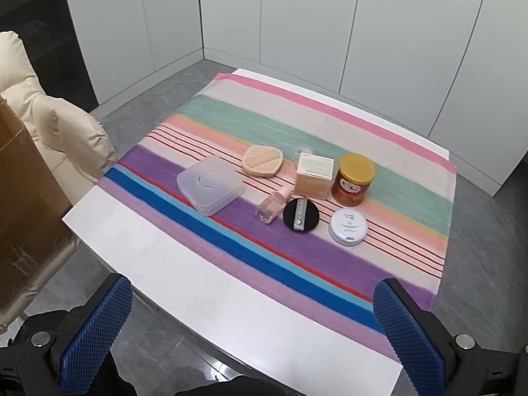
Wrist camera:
If you moved each item into the custom-cut foam slot meant for the other, which would drop in easily, the striped cloth at (321, 279) or the yellow lid at (355, 166)? Answer in JSON.
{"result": "the yellow lid"}

To push the yellow lid at (355, 166) off the nearer of the photo's left and right edges, which side of it do I poke, right or left? Answer in JSON.
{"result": "left"}

If the striped cloth at (321, 279) were tagged 'small' and the yellow lid at (355, 166) tagged 'large', would the tags be wrong? Answer in JSON.
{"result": "yes"}

